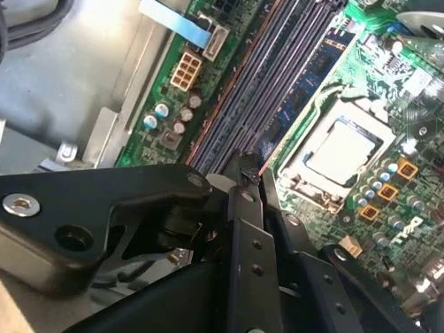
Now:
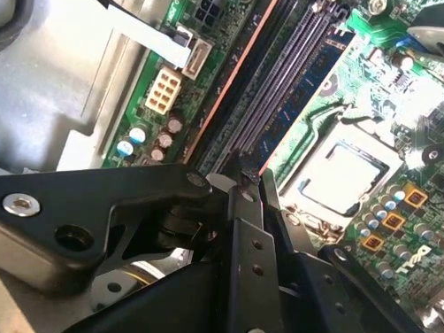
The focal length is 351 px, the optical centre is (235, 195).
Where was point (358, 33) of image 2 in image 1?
[355, 20]
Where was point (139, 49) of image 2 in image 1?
[165, 33]
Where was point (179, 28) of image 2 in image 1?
[200, 16]
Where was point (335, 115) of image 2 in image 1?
[335, 94]
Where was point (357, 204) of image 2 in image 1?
[355, 175]
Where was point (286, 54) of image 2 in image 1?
[292, 38]
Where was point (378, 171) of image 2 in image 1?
[373, 145]
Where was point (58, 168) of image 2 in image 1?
[88, 144]
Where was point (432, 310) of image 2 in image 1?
[425, 279]
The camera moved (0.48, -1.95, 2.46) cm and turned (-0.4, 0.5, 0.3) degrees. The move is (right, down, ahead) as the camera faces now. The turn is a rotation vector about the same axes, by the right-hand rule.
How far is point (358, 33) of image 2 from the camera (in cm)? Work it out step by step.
Same point in image 1: (355, 20)
Lens distortion: small
Without the rotation = (355, 20) rotated by (0.4, -0.5, -0.3) degrees = (351, 17)
Parallax in y = 17 − 33 = -16 px
Pixels from centre = 17 − 195 = -178 px
Depth = (focal length × move down − pixels from centre × move ahead) / parallax = (351 × (-1.95) − (-178) × 2.46) / (-16) = (-684.45 − (-437.88)) / (-16) = -246.57 / (-16) = 15.4 cm
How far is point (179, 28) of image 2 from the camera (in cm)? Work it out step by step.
Same point in image 1: (200, 16)
Lens distortion: small
Without the rotation = (200, 16) rotated by (0.4, -0.5, -0.3) degrees = (196, 13)
Parallax in x = 196 − 179 = 17 px
Pixels from centre = 196 − 235 = -39 px
Depth = (focal length × move right − pixels from centre × move ahead) / parallax = (351 × 0.48 − (-39) × 2.46) / 17 = (168.48 − (-95.94)) / 17 = 264.42 / 17 = 15.6 cm
